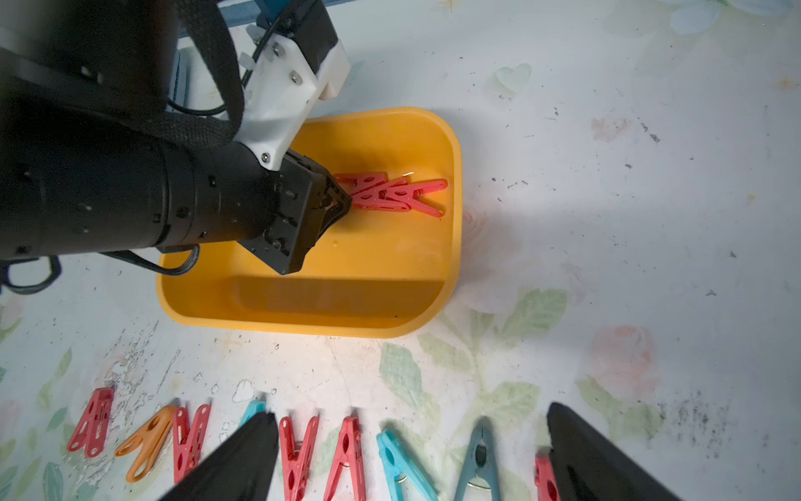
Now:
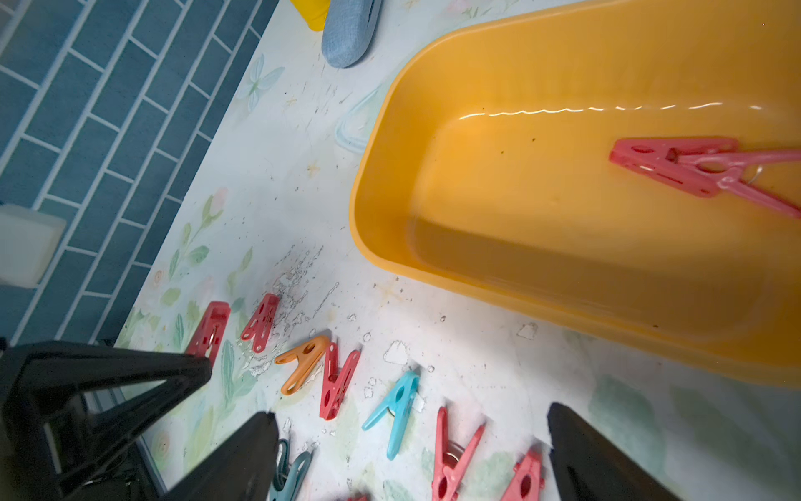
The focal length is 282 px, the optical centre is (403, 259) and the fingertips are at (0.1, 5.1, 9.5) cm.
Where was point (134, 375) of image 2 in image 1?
out of view
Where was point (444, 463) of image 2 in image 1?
[291, 459]
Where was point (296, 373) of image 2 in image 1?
[143, 453]
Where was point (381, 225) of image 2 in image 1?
[201, 292]
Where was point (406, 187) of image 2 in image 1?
[223, 253]
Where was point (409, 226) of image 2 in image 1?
[233, 285]
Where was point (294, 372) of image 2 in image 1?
[140, 453]
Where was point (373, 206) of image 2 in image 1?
[186, 279]
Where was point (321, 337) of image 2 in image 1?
[166, 408]
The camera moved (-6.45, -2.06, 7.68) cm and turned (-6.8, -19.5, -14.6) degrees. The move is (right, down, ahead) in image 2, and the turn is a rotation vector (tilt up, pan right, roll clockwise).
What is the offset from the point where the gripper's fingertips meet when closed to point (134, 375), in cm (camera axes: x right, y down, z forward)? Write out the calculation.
Same point in image 1: out of view, so can't triangulate
Estimated depth ~ 15.2 cm
Right of the camera ~ -14.6 cm
Down from the camera ~ 5.8 cm
Offset = (right, down, depth) - fingertips = (-14.6, 5.8, 15.2) - (0.1, 5.1, 9.5) = (-14.7, 0.7, 5.7) cm
Between the fingers? no
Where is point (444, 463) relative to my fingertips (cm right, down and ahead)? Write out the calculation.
Same point in image 1: (291, 459)
Lens distortion: small
Corrected for the turn = (291, 459) rotated by (6.8, 19.5, 14.6) degrees = (360, 380)
Shift in x = 360 - 444 = -84 px
Pixels from centre = 360 - 403 = -43 px
Depth = (focal length * move right - pixels from centre * move ahead) / shift = (282 * (-6.45) - (-43) * 7.68) / (-84) = (-1818.9 - (-330.24)) / (-84) = -1488.66 / (-84) = 17.7 cm
Right of the camera ~ 2.6 cm
Down from the camera ~ 11.9 cm
Offset = (right, down, depth) - fingertips = (2.6, 11.9, 17.7) - (0.1, 5.1, 9.5) = (2.5, 6.8, 8.2) cm
Between the fingers? no
